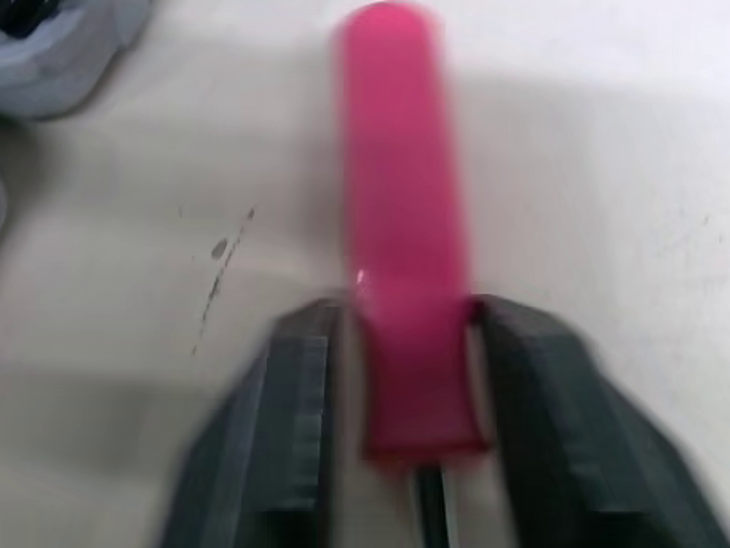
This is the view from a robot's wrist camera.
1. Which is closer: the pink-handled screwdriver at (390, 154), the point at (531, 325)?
The point at (531, 325).
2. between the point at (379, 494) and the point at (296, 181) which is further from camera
The point at (296, 181).
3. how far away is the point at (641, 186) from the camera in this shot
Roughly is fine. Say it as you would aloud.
One hundred twenty-six millimetres.
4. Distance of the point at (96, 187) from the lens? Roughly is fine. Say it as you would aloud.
One hundred twenty millimetres.
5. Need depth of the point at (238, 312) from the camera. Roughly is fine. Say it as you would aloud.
One hundred nine millimetres.
